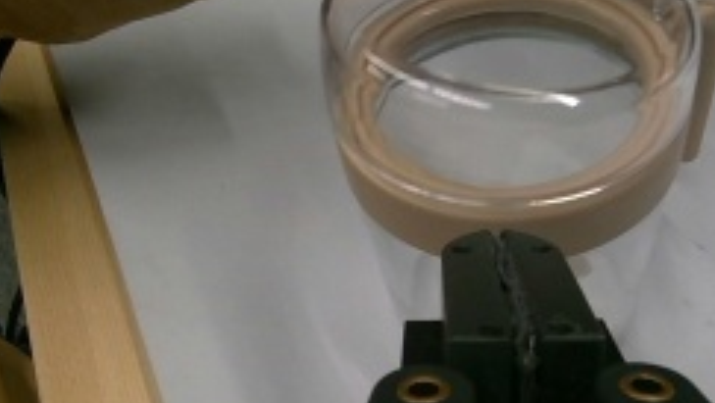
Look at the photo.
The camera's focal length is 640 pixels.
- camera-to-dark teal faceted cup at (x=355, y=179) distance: Not in the image
- cup visible: 1
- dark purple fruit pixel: Not in the image
